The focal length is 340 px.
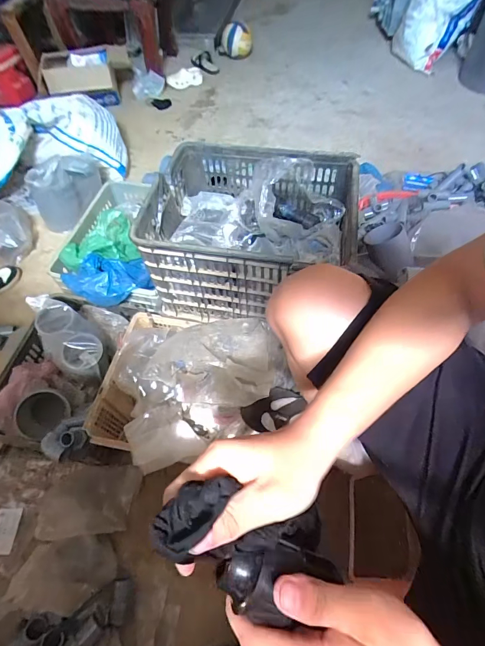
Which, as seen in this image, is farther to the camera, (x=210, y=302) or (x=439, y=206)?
(x=439, y=206)

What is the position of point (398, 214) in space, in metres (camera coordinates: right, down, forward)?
(0.493, -0.342, 1.085)

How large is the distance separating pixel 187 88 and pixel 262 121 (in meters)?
0.70

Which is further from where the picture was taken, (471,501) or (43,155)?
(43,155)

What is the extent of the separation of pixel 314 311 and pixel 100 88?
237.3 centimetres

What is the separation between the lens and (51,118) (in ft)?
4.89

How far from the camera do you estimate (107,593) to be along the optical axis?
2.420 ft

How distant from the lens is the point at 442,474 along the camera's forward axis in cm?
39.1

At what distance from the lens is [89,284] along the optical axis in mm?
931

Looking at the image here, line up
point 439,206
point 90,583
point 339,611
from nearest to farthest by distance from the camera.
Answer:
1. point 339,611
2. point 90,583
3. point 439,206

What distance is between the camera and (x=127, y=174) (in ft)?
5.52

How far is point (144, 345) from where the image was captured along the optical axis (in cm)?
87.4

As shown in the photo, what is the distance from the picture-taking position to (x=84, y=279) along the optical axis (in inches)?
37.17

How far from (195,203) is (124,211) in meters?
0.46

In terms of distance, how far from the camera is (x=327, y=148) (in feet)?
6.12

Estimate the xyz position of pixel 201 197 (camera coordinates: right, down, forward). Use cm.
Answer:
(-11.1, -33.9, 92.8)

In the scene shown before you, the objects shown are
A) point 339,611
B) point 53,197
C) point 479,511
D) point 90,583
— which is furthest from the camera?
point 53,197

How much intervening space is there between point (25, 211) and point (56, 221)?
167 mm

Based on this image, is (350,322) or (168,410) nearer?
(350,322)

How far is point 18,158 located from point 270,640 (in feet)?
6.17

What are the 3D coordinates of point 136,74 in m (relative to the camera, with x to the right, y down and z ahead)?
(-0.710, -1.668, 2.305)

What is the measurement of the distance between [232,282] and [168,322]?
0.922 ft

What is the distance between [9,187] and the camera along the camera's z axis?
1.59m
